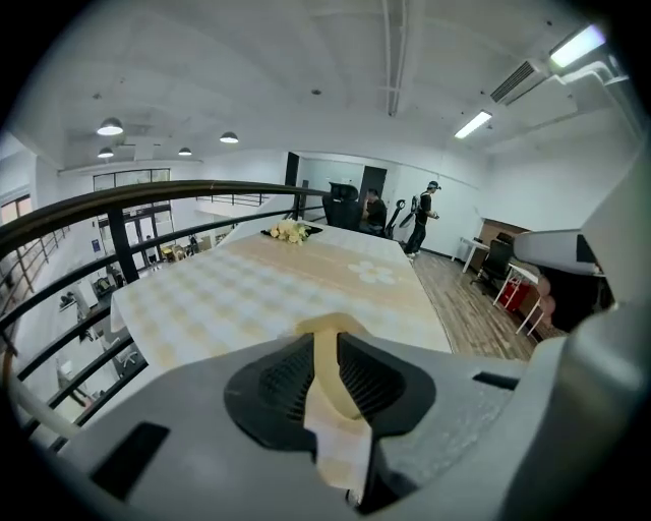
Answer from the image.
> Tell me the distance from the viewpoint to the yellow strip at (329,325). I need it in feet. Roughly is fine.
about 1 ft
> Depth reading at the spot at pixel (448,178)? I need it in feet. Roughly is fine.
about 10 ft
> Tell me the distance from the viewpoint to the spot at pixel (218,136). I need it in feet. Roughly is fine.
about 14 ft
